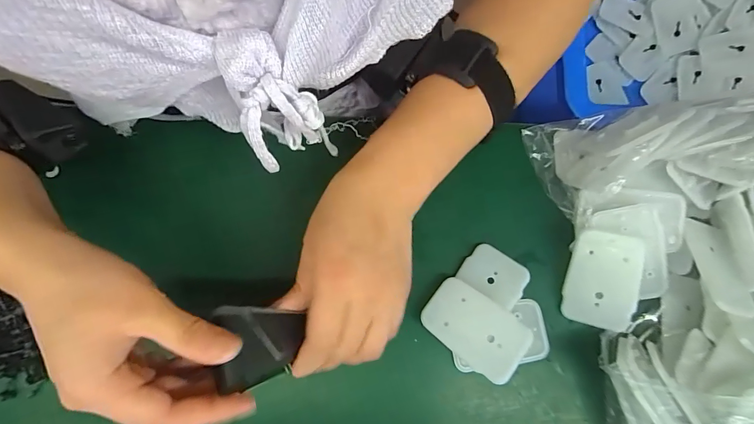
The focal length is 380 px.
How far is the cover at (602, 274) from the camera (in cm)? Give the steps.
Opposite edges: (616, 233), (593, 326)
Actual size ≈ 6.7 cm
Size in pixels = √((616 − 593)² + (326 − 233)²) = 96 px
Depth = focal length × actual size ÷ size in pixels = 380 × 6.7 ÷ 96 = 26.5 cm
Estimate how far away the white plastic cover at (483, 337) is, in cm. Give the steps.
Opposite edges: (430, 298), (519, 362)
Actual size ≈ 7.5 cm
Size in pixels = √((519 − 430)² + (362 − 298)²) = 110 px
Depth = focal length × actual size ÷ size in pixels = 380 × 7.5 ÷ 110 = 25.9 cm
